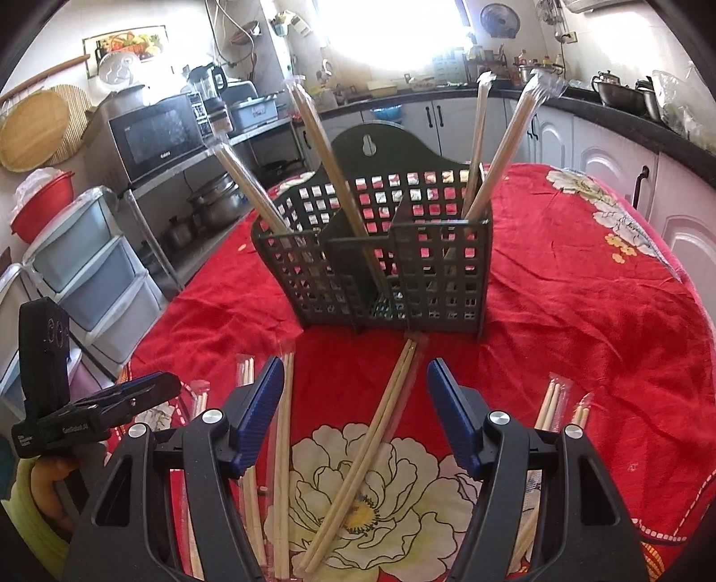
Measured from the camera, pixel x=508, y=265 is 9.8 inches away.
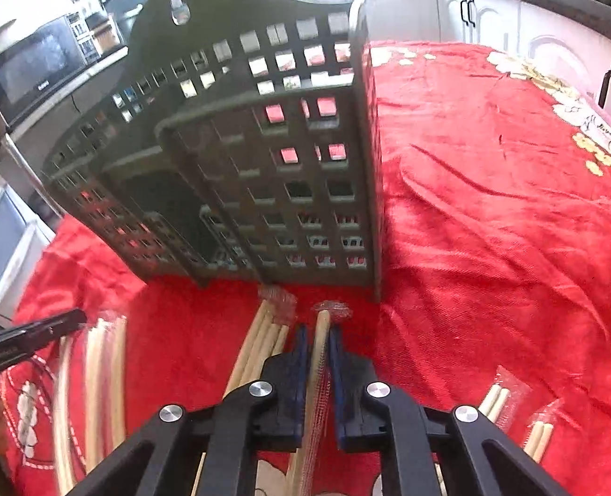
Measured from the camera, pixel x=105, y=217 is 5.3 inches away.
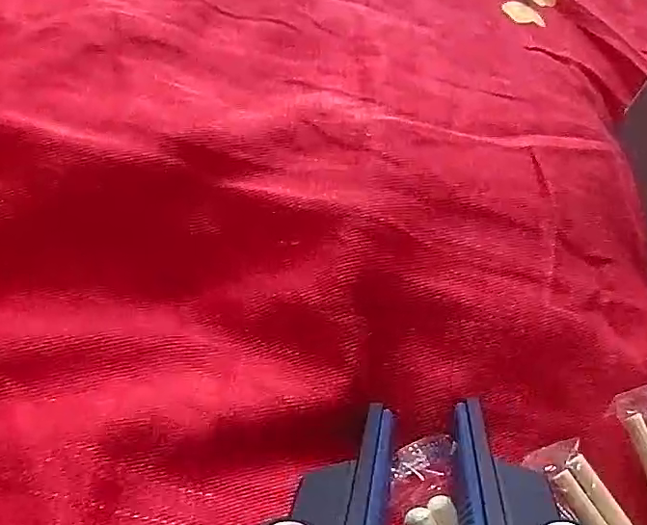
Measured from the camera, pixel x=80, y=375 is 4.4 inches away.
